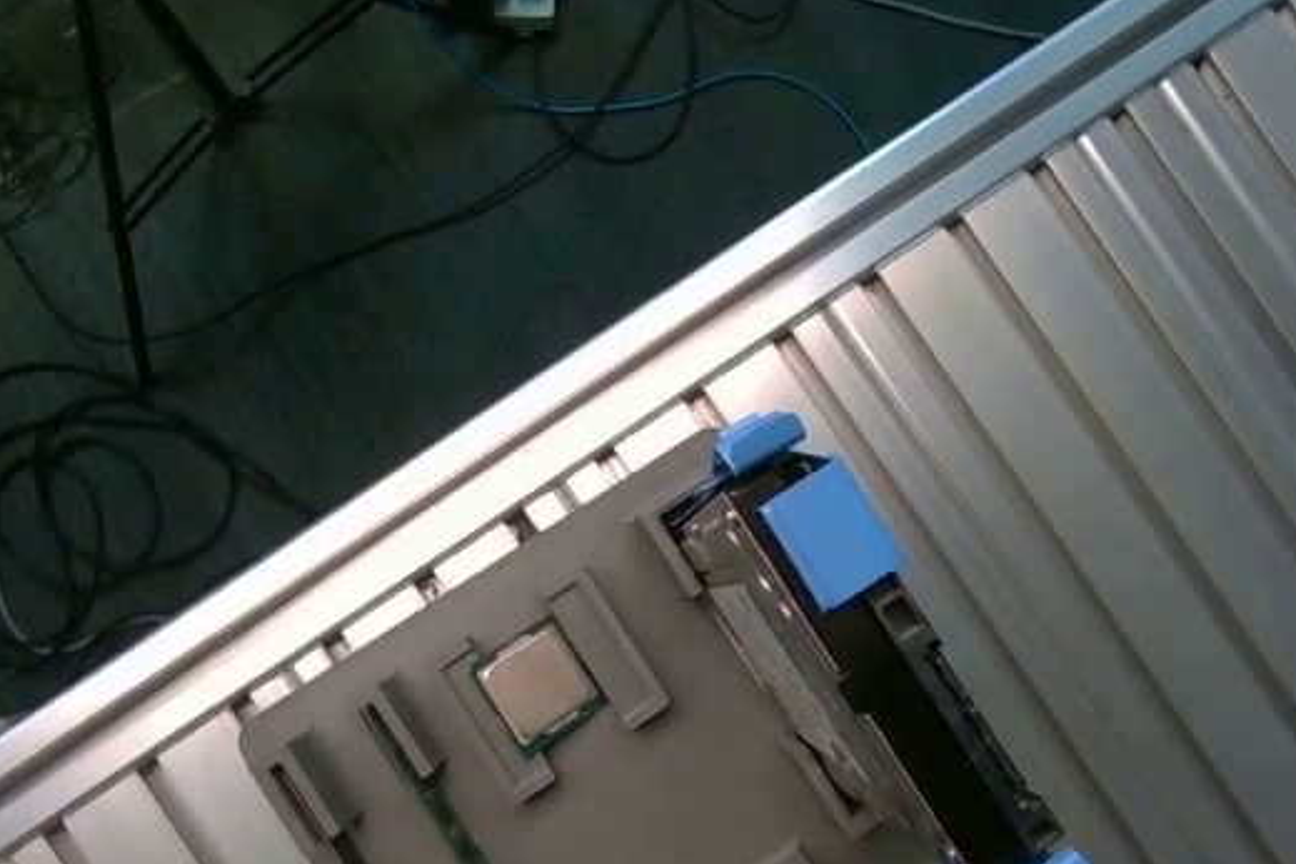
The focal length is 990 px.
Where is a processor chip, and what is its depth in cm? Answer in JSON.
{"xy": [535, 680], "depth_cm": 34.3}
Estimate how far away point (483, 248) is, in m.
1.197
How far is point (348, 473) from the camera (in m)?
1.179
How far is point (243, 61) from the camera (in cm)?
119.4
